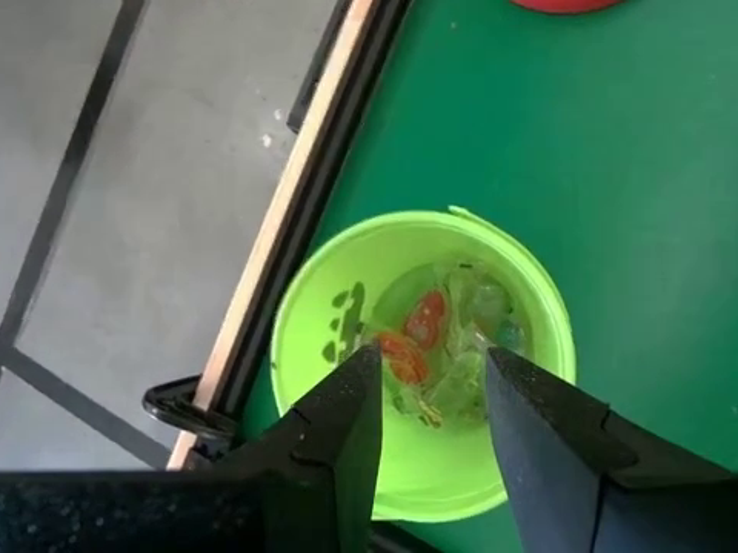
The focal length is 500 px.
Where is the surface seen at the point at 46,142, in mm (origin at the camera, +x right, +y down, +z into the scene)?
(-952, -398, 1507)

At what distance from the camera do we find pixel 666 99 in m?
0.309

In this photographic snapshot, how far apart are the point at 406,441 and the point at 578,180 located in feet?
0.666

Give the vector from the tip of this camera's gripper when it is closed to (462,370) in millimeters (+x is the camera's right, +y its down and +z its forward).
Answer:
(45, 41, 210)

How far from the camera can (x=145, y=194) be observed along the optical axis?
140.5 cm

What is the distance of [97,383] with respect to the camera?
1446 mm

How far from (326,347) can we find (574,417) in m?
0.241

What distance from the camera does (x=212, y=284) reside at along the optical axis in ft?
4.399

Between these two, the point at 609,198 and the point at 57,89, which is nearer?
the point at 609,198

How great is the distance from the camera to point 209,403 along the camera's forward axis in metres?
0.379

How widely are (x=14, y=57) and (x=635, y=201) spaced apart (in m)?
1.849

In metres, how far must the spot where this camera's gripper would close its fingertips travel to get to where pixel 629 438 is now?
0.049

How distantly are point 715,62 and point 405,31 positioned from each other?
0.204 meters

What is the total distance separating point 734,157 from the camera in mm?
298

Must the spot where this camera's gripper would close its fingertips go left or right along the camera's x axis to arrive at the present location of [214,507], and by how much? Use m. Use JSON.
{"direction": "left", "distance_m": 0.026}

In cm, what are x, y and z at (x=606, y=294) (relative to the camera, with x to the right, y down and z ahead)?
(15.6, 1.2, 31.9)

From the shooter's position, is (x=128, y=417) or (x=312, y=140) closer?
(x=312, y=140)

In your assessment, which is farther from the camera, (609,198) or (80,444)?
(80,444)

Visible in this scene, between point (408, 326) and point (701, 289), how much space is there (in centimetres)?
18.8

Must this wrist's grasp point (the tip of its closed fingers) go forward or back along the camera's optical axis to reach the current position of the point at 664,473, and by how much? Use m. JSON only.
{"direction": "back", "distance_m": 0.053}

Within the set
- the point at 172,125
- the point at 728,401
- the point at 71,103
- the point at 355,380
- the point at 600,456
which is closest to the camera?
the point at 600,456

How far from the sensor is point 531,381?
8.5 centimetres

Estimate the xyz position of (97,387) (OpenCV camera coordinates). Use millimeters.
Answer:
(-774, 319, 1446)

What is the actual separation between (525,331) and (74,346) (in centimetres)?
151.2

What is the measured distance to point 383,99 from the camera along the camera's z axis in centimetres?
36.1

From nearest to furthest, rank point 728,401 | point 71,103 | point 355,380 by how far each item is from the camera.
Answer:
point 355,380 < point 728,401 < point 71,103

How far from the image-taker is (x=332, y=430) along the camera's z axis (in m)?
0.068
